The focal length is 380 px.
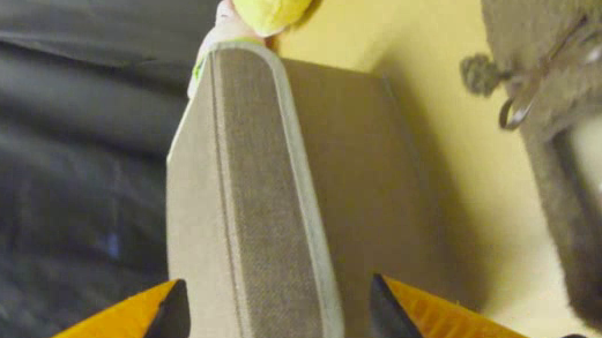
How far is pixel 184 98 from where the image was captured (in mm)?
996

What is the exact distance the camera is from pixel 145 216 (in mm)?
901

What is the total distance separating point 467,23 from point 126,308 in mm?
315

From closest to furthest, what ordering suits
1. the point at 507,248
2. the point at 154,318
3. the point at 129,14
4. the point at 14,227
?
the point at 154,318 → the point at 507,248 → the point at 14,227 → the point at 129,14

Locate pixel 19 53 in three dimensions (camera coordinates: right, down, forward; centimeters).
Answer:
(-74.1, -33.3, 75.3)

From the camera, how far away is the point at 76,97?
2.768 feet

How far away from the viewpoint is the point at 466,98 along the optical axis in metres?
0.275

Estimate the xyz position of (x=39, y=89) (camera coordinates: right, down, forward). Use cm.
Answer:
(-66.9, -22.2, 78.9)

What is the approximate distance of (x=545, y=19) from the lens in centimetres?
16.1

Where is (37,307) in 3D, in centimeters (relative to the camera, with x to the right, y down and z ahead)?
(-61.4, 39.8, 68.8)

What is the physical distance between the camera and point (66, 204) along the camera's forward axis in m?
0.790

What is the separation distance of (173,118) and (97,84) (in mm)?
235

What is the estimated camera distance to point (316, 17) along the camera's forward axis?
1.575ft

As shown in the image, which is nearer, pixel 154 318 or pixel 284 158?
pixel 154 318

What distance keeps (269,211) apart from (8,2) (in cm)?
97.9

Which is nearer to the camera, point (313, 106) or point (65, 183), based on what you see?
point (313, 106)

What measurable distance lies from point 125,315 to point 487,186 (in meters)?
0.248

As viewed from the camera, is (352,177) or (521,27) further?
(352,177)

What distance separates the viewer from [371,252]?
229mm

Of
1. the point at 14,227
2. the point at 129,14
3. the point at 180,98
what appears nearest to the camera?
the point at 14,227

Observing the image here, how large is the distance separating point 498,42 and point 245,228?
19.6 cm

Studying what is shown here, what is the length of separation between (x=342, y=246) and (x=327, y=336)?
0.063 m

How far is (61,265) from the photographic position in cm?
74.6
